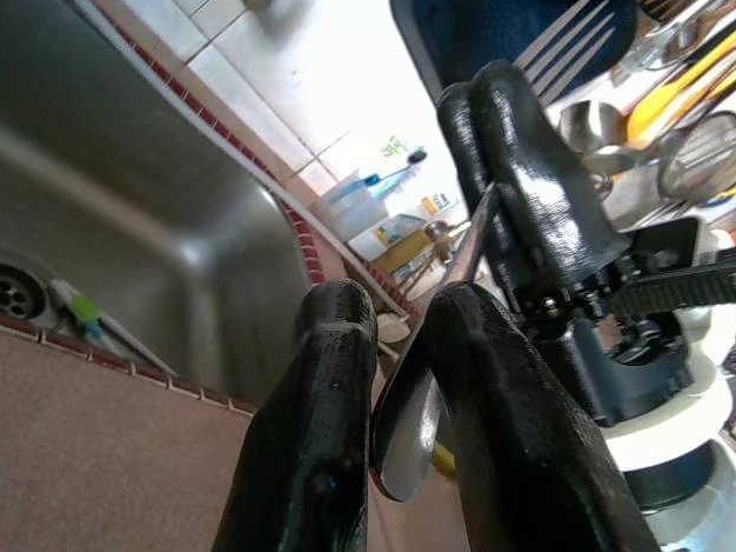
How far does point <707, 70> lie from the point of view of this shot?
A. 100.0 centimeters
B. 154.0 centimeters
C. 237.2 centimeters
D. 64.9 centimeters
D
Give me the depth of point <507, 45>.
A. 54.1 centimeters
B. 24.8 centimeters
A
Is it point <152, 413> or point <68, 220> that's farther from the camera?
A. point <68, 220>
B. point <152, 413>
A
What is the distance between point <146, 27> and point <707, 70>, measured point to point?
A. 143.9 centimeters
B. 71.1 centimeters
B
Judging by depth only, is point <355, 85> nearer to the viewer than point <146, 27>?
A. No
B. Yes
A
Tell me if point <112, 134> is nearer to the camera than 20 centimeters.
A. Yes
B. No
B
